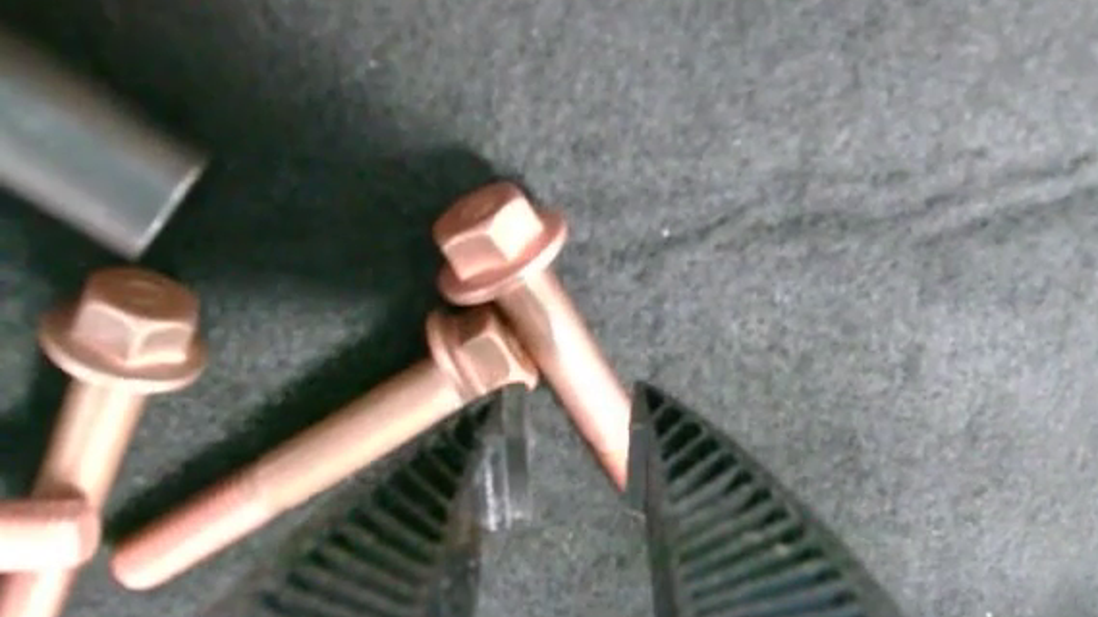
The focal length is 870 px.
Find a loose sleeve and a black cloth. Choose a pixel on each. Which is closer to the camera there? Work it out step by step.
Loose sleeve: at (87, 162), depth: about 11.9 cm
Black cloth: at (965, 134), depth: about 15.8 cm
Depths: 11.9 < 15.8
Answer: loose sleeve
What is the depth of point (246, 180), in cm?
14.1
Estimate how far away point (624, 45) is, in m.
0.14
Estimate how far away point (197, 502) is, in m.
0.15
